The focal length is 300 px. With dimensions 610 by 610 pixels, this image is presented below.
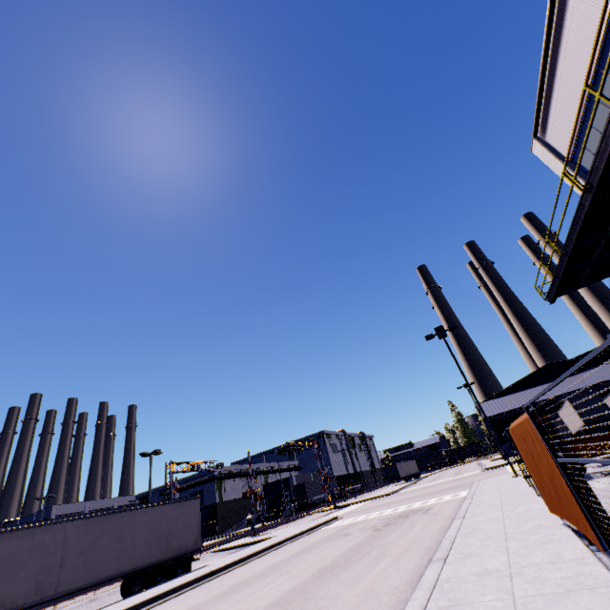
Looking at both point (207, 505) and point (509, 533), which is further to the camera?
point (207, 505)

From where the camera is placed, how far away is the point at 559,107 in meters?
13.8

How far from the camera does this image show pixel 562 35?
465 inches

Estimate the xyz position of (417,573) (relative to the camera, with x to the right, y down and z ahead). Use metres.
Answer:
(2.65, 6.28, 7.14)

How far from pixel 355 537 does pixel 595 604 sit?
13.5m

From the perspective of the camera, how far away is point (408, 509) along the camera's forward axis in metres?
19.4

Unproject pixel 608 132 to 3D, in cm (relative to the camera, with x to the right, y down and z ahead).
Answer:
(771, -440, 775)

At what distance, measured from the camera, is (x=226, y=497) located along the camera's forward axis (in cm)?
5788

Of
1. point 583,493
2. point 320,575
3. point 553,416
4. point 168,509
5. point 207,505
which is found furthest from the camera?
point 207,505

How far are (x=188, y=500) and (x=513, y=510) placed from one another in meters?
17.5

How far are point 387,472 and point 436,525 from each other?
172 ft

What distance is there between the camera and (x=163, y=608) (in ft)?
35.1

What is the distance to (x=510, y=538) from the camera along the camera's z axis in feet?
22.2

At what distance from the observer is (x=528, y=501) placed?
10164 millimetres

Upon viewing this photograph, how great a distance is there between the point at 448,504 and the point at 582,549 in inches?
543

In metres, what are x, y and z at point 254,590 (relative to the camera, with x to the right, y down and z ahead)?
(-1.59, 9.09, 9.71)

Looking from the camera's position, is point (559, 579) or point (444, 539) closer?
point (559, 579)

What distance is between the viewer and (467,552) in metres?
6.67

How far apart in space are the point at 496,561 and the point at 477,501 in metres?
9.01

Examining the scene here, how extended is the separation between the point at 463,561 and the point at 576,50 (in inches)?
682

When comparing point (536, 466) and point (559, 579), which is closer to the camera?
point (559, 579)

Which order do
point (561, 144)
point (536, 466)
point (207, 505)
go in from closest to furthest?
point (536, 466) < point (561, 144) < point (207, 505)

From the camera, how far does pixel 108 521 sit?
49.1 feet
